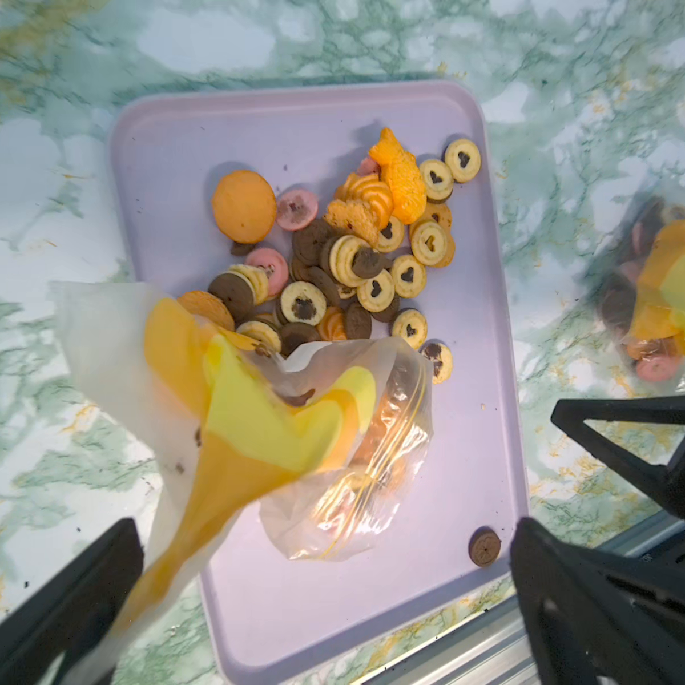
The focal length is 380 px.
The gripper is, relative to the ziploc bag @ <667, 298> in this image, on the left.
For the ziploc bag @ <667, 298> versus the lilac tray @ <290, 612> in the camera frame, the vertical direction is up.
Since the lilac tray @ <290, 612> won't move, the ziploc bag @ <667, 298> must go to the left in the image to meet it.
